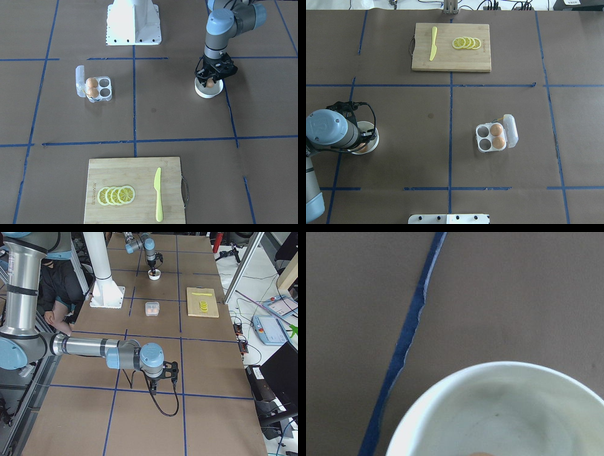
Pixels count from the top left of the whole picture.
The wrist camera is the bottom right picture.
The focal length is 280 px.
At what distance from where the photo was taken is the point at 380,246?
0.205 m

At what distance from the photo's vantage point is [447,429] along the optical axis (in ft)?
0.577

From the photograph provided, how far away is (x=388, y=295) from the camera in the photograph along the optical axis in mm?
200

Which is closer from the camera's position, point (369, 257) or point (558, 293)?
point (558, 293)

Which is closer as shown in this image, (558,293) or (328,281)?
(558,293)

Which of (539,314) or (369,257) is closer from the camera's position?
(539,314)

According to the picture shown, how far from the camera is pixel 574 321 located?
0.585 feet

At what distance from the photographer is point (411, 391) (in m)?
0.189

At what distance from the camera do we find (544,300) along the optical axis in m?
0.183

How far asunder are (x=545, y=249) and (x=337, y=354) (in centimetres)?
16.1

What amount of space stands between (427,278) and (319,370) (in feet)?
0.326

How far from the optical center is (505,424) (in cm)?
17.4

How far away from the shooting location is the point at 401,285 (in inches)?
7.83

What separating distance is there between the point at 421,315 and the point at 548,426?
0.108 m

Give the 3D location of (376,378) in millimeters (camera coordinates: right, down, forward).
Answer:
(-53, 23, 194)

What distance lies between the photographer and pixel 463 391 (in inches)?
6.74

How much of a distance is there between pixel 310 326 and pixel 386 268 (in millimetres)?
69

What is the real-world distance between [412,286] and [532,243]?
88mm

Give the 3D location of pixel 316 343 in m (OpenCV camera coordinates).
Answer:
(-0.098, 0.000, 0.203)

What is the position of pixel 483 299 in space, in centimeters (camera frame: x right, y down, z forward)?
(2.0, -3.0, 18.9)

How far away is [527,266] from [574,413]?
0.097 meters
